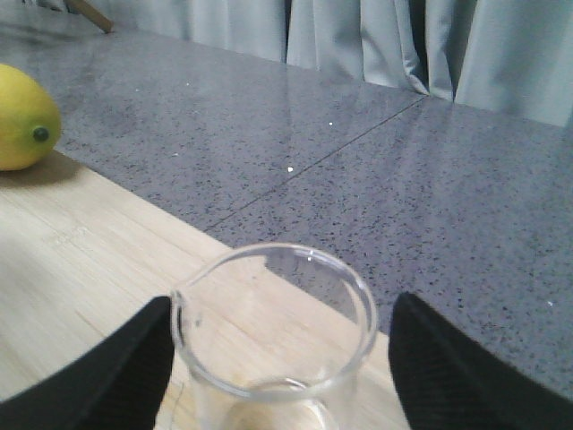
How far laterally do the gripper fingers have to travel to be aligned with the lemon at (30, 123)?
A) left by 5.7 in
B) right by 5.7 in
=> A)
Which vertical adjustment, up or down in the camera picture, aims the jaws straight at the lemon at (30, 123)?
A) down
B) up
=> B)
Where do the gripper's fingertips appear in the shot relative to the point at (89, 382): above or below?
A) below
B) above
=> B)
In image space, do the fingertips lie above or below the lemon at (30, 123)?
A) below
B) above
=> A)
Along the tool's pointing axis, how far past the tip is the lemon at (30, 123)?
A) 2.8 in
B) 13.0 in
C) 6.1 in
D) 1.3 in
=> C)
